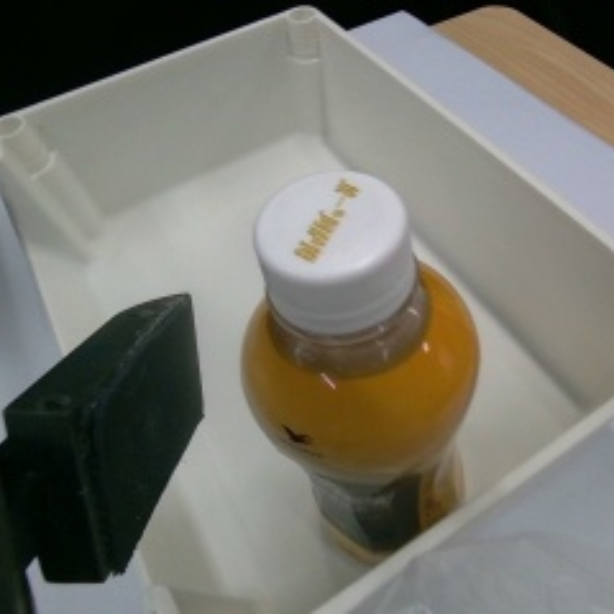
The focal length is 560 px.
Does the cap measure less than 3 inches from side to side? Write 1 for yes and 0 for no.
1

